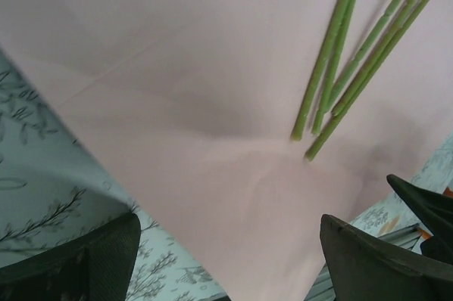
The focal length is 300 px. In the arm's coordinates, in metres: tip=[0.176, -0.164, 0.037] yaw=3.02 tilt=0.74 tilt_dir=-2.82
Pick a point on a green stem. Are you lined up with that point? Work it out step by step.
Green stem: pixel (338, 11)
Going straight down, the gripper lands at: (194, 192)
Gap right in the picture ~ 0.101 m
Gap up in the picture ~ 0.087 m
Picture right, in the arm's axes = (cos(yaw), sin(yaw)) = (cos(3.02), sin(3.02)) = (-0.993, 0.121)
Picture up, in the arm's axes = (-sin(yaw), cos(yaw)) = (-0.121, -0.993)
Move = gap right * picture right + gap up * picture up = 0.101 * (-0.993, 0.121) + 0.087 * (-0.121, -0.993) = (-0.111, -0.074) m
Goal = tip + move = (0.176, -0.164) + (-0.111, -0.074) = (0.065, -0.238) m
Length of the move = sqrt((-0.111)**2 + (-0.074)**2) = 0.133 m
Lined up (within 0.02 m)? 0.133 >= 0.02, so no
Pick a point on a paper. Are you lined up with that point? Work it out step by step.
Paper: pixel (180, 90)
Going straight down, the gripper lands at: (194, 192)
Gap right in the picture ~ -0.004 m
Gap up in the picture ~ 0.060 m
Picture right, in the arm's axes = (cos(yaw), sin(yaw)) = (cos(3.02), sin(3.02)) = (-0.993, 0.121)
Picture up, in the arm's axes = (-sin(yaw), cos(yaw)) = (-0.121, -0.993)
Move = gap right * picture right + gap up * picture up = -0.004 * (-0.993, 0.121) + 0.060 * (-0.121, -0.993) = (-0.003, -0.060) m
Goal = tip + move = (0.176, -0.164) + (-0.003, -0.060) = (0.173, -0.224) m
Length of the move = sqrt((-0.003)**2 + (-0.060)**2) = 0.060 m
Lined up (within 0.02 m)? 0.060 >= 0.02, so no
